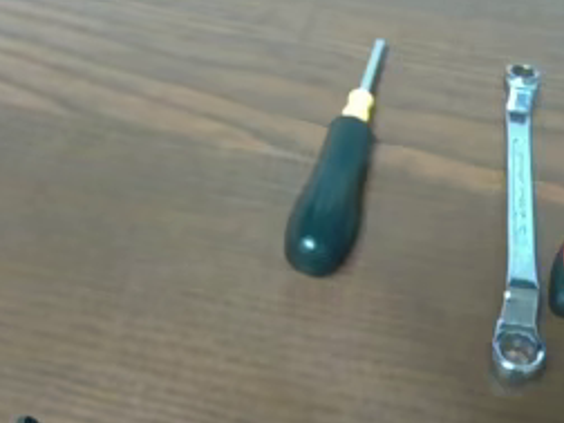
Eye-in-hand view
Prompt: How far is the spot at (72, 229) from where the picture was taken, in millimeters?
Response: 283 mm

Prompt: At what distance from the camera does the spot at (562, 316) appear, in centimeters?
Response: 24.8 cm

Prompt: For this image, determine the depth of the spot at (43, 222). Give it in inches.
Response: 11.2 in

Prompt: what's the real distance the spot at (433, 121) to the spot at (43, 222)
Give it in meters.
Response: 0.165 m

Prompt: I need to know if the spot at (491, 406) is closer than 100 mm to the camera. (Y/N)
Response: N

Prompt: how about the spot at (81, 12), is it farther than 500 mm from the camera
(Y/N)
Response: N

